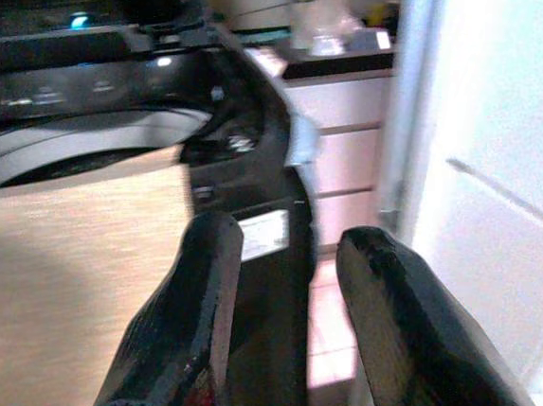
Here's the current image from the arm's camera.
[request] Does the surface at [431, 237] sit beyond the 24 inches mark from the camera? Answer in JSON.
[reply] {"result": false}
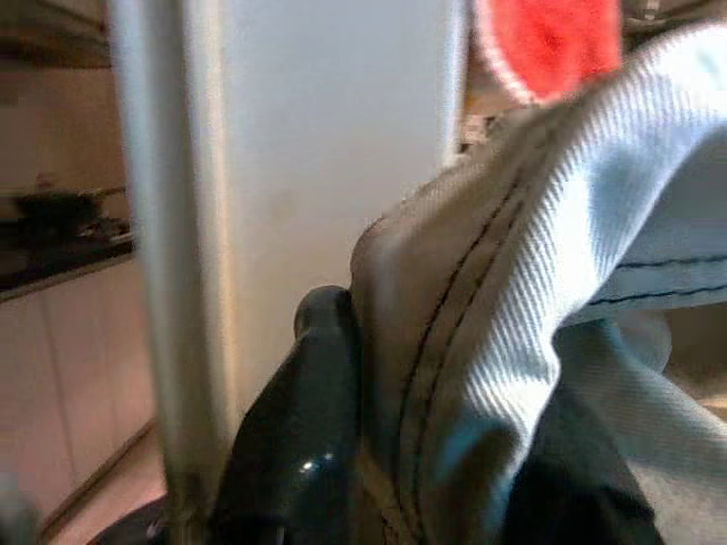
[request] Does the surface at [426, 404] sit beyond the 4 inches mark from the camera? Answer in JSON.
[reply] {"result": false}
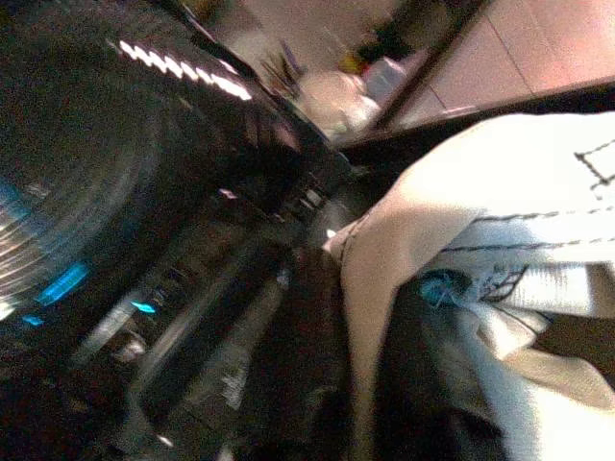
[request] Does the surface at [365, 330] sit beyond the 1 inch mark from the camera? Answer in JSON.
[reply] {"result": true}
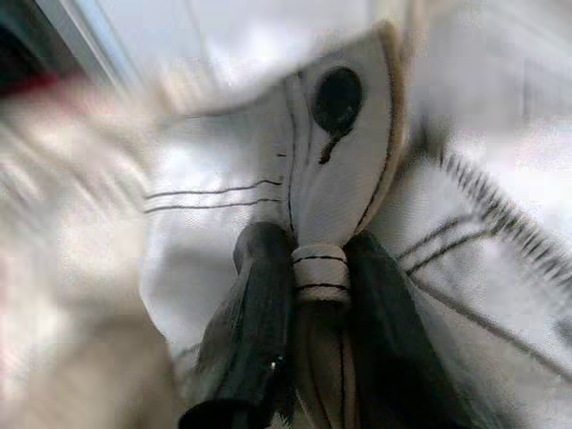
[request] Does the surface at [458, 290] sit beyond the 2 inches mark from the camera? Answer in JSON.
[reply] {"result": true}
